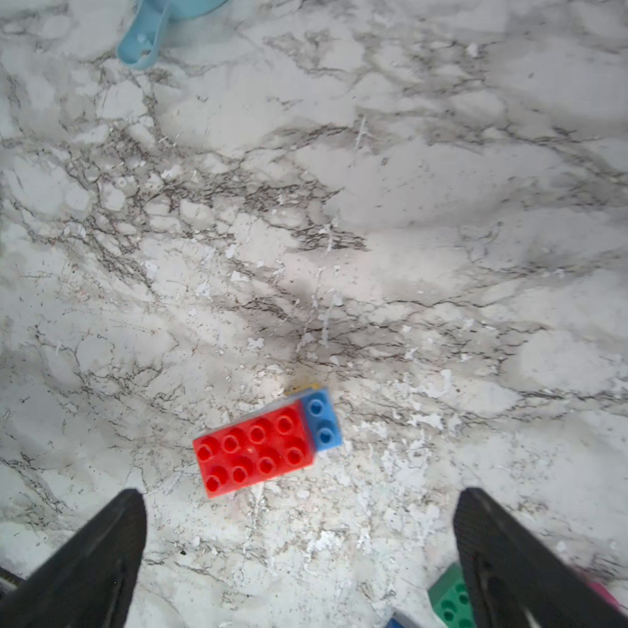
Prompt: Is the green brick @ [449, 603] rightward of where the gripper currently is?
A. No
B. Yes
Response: B.

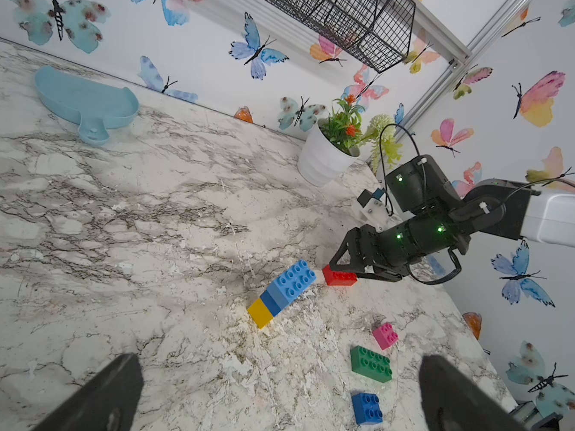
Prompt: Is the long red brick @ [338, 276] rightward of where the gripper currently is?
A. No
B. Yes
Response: B.

